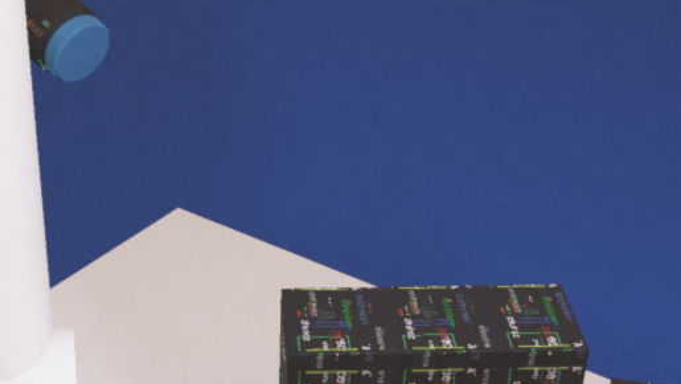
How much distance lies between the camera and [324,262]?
231.0cm

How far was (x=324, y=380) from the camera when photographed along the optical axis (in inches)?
26.29

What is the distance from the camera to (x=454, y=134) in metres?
2.781

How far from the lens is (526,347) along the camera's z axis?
672 millimetres

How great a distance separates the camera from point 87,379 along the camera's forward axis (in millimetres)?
783

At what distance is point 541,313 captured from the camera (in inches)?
27.56

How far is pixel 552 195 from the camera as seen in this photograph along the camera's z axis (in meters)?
2.562

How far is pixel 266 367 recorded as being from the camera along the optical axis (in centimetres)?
80.2
